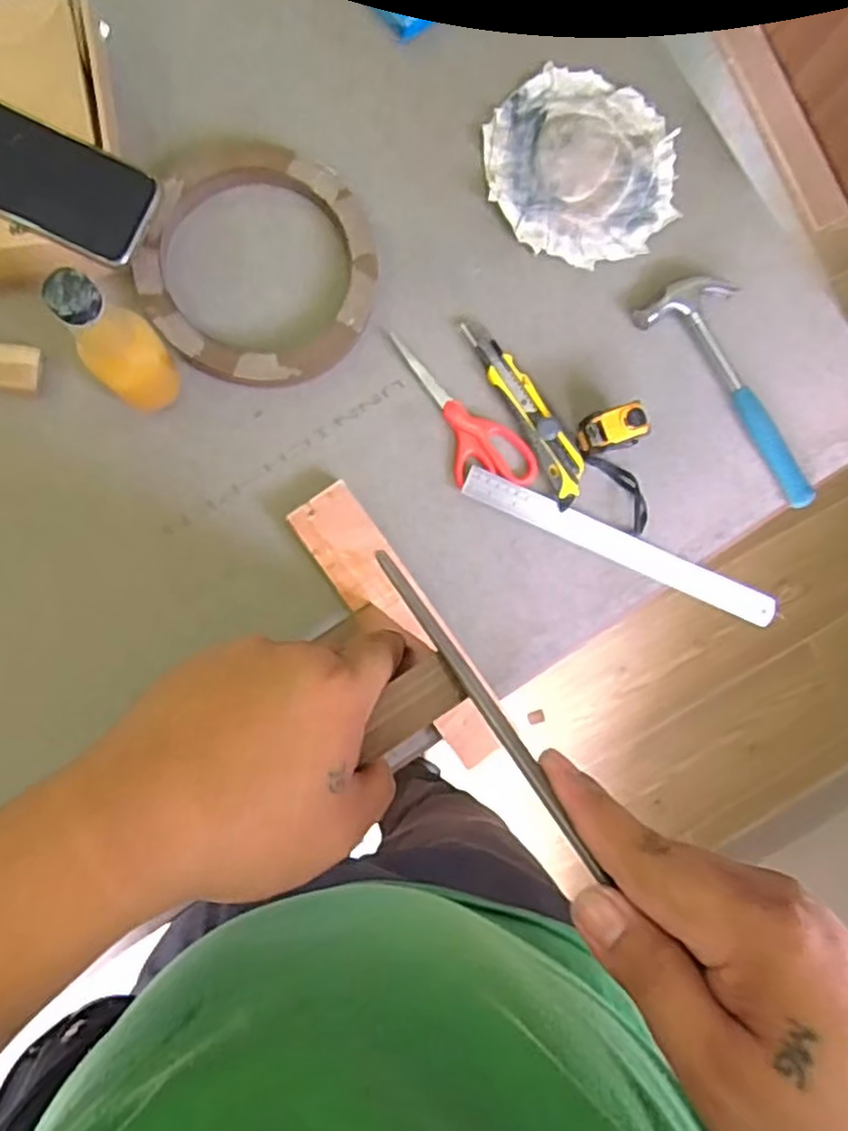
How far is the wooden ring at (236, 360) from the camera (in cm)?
61.3
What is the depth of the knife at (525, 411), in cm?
63.9
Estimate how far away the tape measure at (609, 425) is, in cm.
63.5
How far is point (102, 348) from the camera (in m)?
0.483
